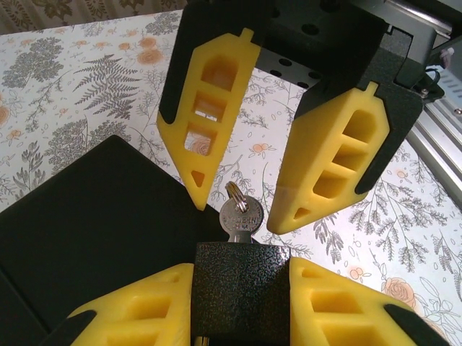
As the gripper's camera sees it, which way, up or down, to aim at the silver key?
up
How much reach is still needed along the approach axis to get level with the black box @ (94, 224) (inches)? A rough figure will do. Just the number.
1
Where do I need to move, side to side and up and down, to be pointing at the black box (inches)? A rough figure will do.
2 left and 0 up
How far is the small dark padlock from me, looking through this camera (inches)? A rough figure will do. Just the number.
3
